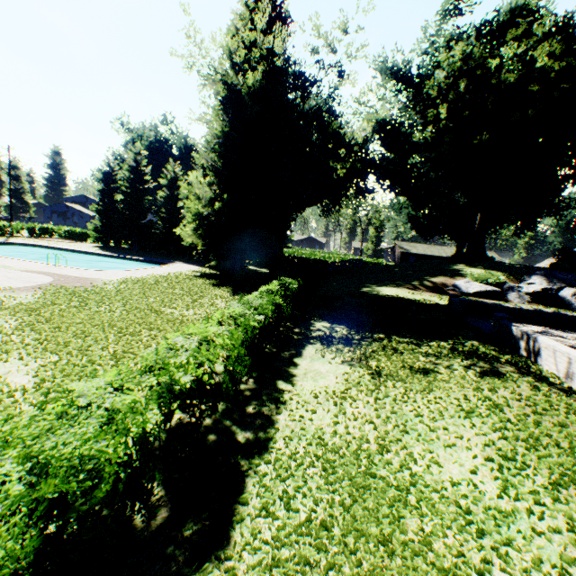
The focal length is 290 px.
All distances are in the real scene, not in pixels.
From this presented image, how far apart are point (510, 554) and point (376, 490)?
5.12 feet

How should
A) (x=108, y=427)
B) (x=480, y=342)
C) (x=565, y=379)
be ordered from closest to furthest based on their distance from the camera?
(x=108, y=427), (x=565, y=379), (x=480, y=342)

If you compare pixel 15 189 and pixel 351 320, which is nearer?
pixel 351 320

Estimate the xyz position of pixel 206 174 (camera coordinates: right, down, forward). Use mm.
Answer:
(-10570, -14775, 37375)

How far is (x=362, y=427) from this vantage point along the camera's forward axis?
226 inches

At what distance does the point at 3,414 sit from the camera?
17.7 feet

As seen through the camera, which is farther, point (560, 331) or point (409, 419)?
point (560, 331)

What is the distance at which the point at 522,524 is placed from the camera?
11.9 ft

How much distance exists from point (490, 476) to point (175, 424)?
18.0 feet

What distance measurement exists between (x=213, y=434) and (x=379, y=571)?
11.0 ft

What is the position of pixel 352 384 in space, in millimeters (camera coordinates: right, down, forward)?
(1658, 2493, 7422)

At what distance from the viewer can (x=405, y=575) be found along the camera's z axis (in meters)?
3.10

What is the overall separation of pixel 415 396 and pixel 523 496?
117 inches

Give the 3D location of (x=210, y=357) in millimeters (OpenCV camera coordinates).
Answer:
(-1451, 1300, 5367)

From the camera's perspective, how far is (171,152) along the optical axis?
54812mm

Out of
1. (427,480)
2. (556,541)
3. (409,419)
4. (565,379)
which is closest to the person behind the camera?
(556,541)

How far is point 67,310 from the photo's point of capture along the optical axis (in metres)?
11.5

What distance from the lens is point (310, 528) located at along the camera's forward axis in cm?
363

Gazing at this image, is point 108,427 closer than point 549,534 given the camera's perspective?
Yes

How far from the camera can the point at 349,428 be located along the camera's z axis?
569cm

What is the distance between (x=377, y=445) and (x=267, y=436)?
80.0 inches

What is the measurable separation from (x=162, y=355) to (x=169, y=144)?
205 feet

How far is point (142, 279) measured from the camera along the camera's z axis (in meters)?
19.9
